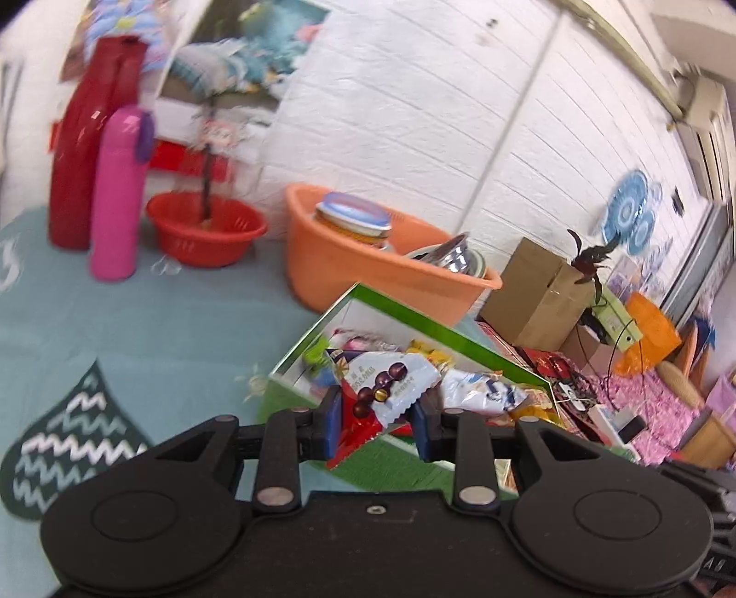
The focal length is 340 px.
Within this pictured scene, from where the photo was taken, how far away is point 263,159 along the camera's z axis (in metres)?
0.50

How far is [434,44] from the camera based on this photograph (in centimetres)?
46.1

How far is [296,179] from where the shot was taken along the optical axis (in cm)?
54.0

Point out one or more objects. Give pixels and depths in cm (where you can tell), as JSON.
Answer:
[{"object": "orange tub", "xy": [349, 276], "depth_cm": 40.0}, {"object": "pink flask", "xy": [117, 193], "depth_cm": 26.4}, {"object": "red jug", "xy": [89, 138]}, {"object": "red bowl", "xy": [207, 230]}]

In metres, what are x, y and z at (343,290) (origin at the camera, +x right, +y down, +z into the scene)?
(-0.041, -0.030, 0.413)

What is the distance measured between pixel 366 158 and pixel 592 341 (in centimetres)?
78.8

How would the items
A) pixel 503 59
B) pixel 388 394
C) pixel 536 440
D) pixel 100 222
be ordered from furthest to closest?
1. pixel 503 59
2. pixel 100 222
3. pixel 388 394
4. pixel 536 440

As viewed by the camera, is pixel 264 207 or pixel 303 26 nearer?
pixel 303 26

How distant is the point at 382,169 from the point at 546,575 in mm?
629

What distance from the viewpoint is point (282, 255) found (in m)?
0.54

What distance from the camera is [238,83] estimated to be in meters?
0.39

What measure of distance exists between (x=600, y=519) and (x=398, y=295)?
39.3cm

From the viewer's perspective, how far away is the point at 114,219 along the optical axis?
0.910 ft

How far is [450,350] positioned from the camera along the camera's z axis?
0.41 meters

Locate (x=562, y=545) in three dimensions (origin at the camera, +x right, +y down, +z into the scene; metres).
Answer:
(0.032, 0.039, 0.042)

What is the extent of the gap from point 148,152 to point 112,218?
0.273ft

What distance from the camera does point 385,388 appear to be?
0.13 metres

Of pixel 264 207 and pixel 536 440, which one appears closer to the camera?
pixel 536 440
